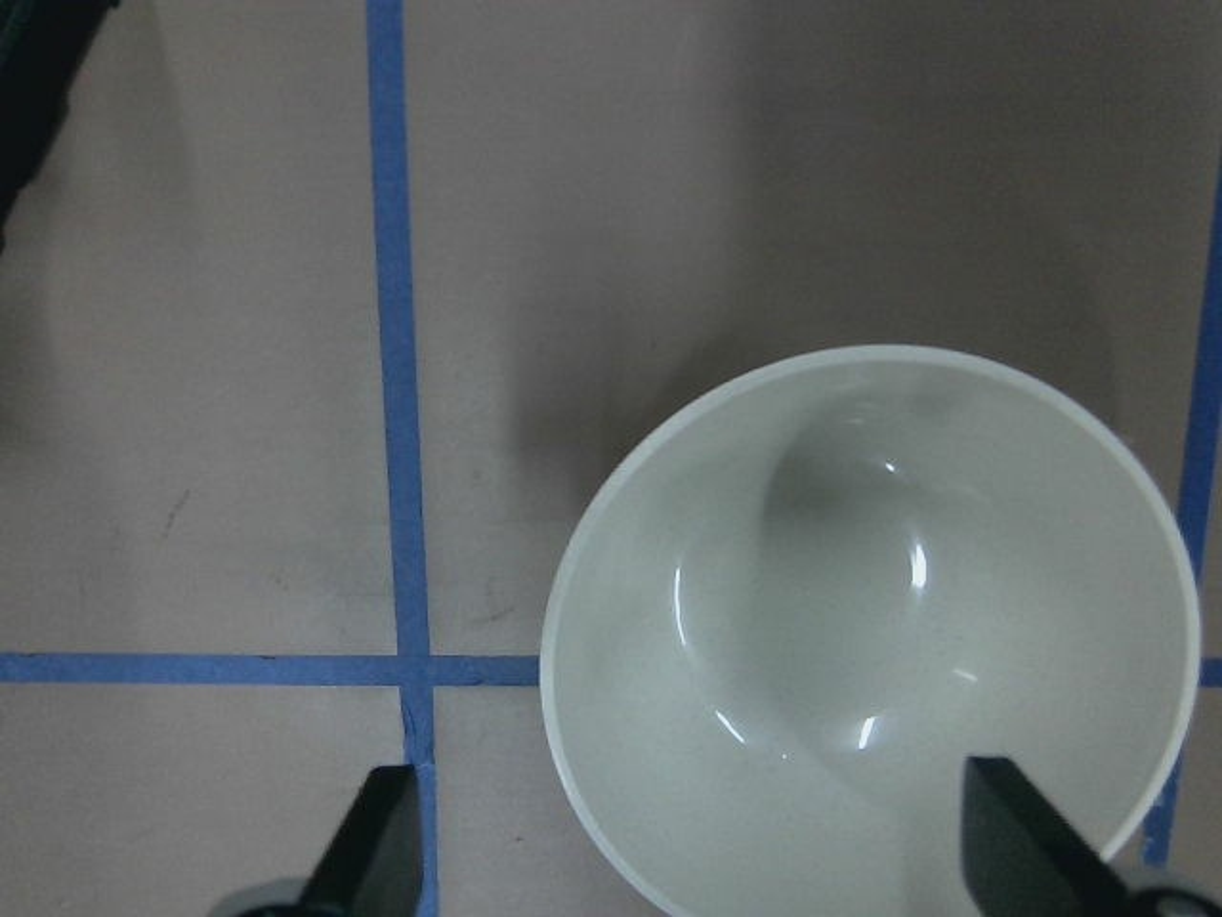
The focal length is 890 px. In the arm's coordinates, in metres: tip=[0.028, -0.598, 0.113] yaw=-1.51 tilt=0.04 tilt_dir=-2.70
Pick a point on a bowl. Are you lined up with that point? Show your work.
Bowl: at (881, 564)
Where the gripper would land: (655, 602)
Offset right in the image ≈ 0.069 m
Offset up in the image ≈ 0.008 m
Image right, in the arm's axes = (cos(yaw), sin(yaw)) = (cos(-1.51), sin(-1.51)) = (0.061, -0.998)
Image up, in the arm's axes = (-sin(yaw), cos(yaw)) = (0.998, 0.061)
Move = offset right × image right + offset up × image up = 0.069 × (0.061, -0.998) + 0.008 × (0.998, 0.061) = (0.012, -0.068) m
Goal = tip + move = (0.028, -0.598) + (0.012, -0.068) = (0.040, -0.666) m
Length of the move = √(0.012² + (-0.068)²) = 0.069 m
Lined up (within 0.02 m)? 0.069 ≥ 0.02, so no
